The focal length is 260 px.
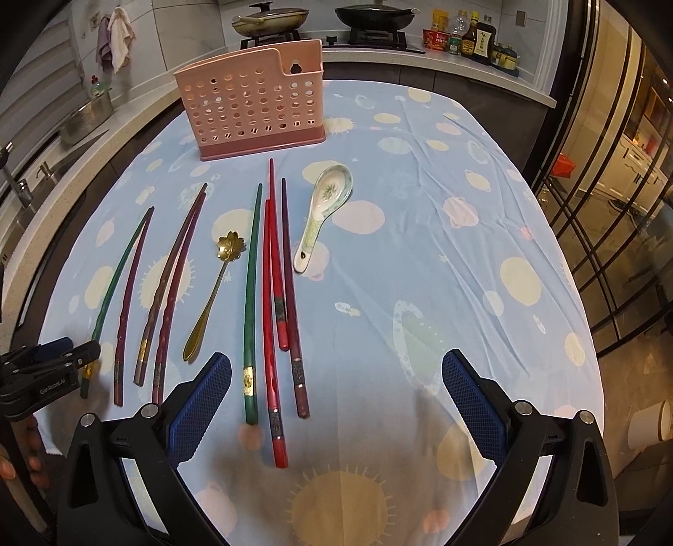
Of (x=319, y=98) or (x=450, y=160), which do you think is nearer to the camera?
(x=319, y=98)

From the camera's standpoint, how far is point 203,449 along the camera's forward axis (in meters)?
0.14

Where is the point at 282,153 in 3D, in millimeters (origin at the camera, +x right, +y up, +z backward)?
(-73, 170, -307)

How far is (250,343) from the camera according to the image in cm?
17.4

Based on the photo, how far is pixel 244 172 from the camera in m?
0.29

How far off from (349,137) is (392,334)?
284mm

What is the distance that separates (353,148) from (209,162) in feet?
0.65

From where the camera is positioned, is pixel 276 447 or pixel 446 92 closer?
pixel 276 447

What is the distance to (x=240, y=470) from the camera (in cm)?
12.9

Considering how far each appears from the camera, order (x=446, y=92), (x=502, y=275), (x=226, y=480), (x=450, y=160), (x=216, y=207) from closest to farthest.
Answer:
(x=226, y=480)
(x=502, y=275)
(x=216, y=207)
(x=450, y=160)
(x=446, y=92)

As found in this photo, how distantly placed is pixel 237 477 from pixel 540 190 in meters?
1.33

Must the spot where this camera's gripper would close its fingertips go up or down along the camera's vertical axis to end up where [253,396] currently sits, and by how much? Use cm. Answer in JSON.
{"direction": "down", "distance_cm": 3.9}

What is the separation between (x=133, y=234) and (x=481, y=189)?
428 millimetres

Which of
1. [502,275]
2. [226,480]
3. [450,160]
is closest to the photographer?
[226,480]

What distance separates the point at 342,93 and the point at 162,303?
49.0 cm

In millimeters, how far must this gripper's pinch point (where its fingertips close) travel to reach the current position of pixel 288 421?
66

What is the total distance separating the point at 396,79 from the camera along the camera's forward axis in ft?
2.13

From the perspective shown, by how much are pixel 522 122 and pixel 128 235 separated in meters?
1.22

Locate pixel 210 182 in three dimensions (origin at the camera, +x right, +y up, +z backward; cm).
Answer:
(-15.9, 12.5, -27.9)

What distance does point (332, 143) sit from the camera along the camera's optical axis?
319 mm

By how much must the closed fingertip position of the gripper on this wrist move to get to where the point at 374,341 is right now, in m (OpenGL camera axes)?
(0.024, -0.005, -0.049)

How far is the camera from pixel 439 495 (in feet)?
0.39

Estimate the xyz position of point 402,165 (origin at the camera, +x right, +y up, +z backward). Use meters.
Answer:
(0.079, 0.143, -0.289)

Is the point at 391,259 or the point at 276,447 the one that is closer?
the point at 276,447

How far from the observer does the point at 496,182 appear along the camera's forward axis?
11.15 inches

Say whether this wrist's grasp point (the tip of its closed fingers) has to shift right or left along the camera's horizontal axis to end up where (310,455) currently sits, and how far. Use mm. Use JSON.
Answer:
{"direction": "left", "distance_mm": 19}

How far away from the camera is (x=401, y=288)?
201mm
